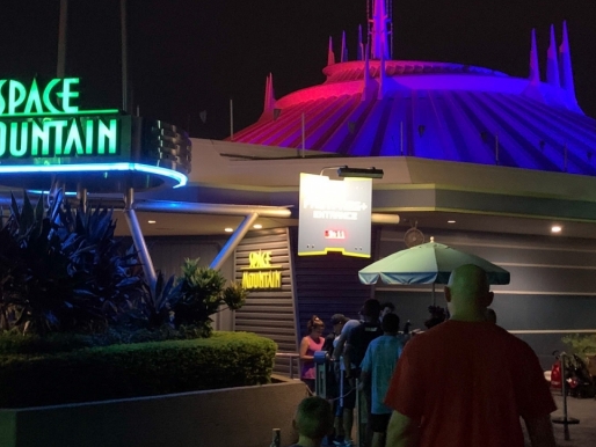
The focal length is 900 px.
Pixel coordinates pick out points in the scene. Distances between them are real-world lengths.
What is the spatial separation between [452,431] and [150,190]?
13.3 metres

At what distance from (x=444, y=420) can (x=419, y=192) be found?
634 inches

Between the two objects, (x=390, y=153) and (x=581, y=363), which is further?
(x=390, y=153)

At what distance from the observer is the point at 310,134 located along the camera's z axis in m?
27.9

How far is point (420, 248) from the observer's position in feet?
42.0

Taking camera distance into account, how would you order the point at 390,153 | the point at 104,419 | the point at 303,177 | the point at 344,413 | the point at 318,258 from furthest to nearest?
the point at 390,153 → the point at 318,258 → the point at 303,177 → the point at 344,413 → the point at 104,419

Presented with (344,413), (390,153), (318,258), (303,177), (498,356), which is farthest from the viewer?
(390,153)

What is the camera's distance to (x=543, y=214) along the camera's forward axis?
21.3 m

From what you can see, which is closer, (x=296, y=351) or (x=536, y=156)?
(x=296, y=351)

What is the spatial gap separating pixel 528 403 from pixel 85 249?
8.35 metres

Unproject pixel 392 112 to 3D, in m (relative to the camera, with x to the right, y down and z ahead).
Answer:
(3.11, -3.65, 29.42)

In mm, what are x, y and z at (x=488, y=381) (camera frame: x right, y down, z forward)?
(788, 653, 3764)

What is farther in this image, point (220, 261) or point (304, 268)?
point (304, 268)

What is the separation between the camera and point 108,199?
55.2 feet

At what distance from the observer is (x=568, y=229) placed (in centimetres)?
2339

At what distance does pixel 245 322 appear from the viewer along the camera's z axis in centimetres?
2198

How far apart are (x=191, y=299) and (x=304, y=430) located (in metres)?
8.68

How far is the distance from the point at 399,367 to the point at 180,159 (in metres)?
11.0

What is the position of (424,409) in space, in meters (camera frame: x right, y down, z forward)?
(0.53, 0.78, 3.83)

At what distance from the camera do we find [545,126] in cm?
3040

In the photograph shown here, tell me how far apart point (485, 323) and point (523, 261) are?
2011 cm

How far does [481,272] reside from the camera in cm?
400

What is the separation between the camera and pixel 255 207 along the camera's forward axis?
1852cm
